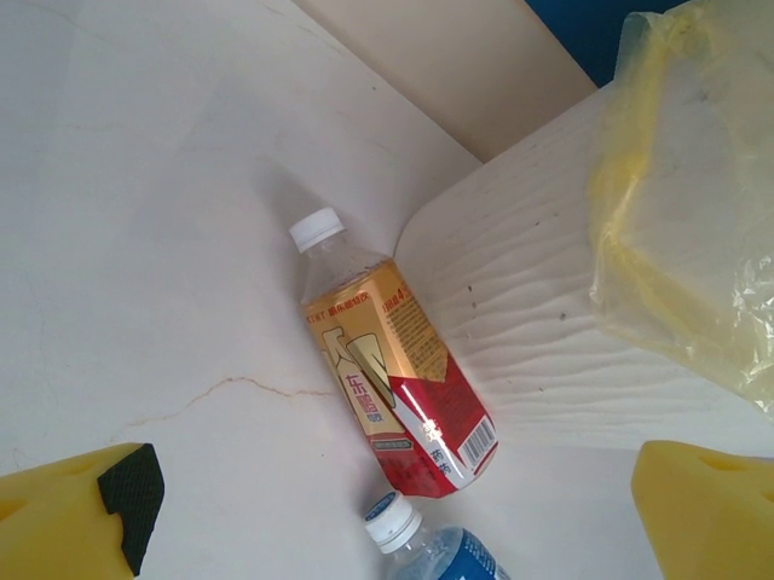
what is distance of the blue bottle to the camera
Give it in cm. Roughly is fine. Just the number.
Answer: 26
Along the approach axis, how far is the label located at 426,423 ahead of the jaws in cm? Roughly is fine. Just the number.
Answer: 14
In the wrist camera, up or down from the end effector centerline, how far is the blue bottle in cm? Roughly is fine.
Answer: down 18
What's the horizontal offset of the label located at 426,423 from the tool tip in this view in cm? Roughly is fine.
Answer: right 2
Align with the blue bottle: left or right?
Answer: right
